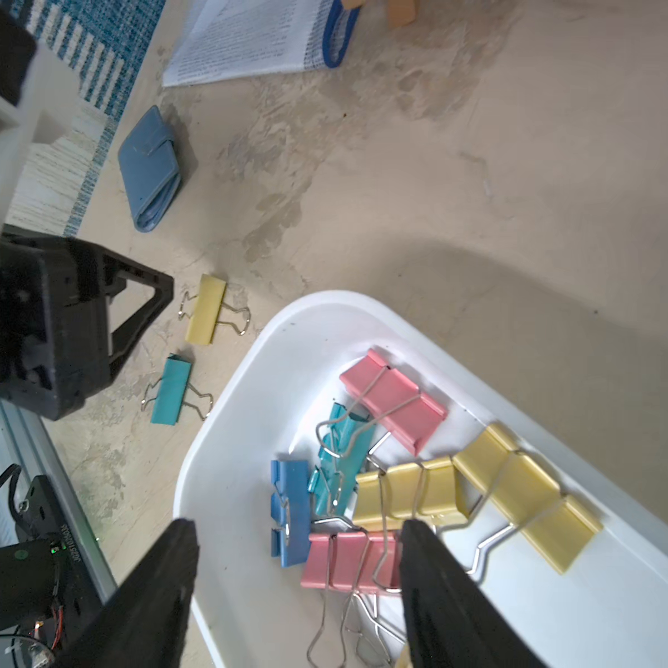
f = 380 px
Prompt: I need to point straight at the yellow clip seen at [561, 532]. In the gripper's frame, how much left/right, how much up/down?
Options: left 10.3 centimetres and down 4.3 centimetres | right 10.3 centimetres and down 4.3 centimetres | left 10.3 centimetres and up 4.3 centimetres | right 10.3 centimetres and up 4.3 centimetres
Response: right 10.3 centimetres and down 4.3 centimetres

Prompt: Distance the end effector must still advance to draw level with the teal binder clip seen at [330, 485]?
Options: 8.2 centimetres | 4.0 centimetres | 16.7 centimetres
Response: 8.2 centimetres

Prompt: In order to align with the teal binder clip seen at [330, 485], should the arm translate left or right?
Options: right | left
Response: right

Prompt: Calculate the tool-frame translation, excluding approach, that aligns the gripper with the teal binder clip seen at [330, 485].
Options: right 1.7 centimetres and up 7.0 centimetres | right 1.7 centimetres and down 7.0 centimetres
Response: right 1.7 centimetres and down 7.0 centimetres

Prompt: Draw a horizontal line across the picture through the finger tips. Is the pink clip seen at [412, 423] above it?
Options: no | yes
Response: yes

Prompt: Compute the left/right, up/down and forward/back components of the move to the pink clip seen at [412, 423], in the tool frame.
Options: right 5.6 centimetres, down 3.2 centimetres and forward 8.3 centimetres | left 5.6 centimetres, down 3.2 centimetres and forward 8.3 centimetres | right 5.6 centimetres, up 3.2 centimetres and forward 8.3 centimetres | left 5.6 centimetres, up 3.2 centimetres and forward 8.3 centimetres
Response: right 5.6 centimetres, down 3.2 centimetres and forward 8.3 centimetres

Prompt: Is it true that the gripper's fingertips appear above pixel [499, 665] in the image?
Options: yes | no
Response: yes

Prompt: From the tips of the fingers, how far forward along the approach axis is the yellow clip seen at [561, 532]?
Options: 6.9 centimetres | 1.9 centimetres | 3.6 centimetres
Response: 3.6 centimetres

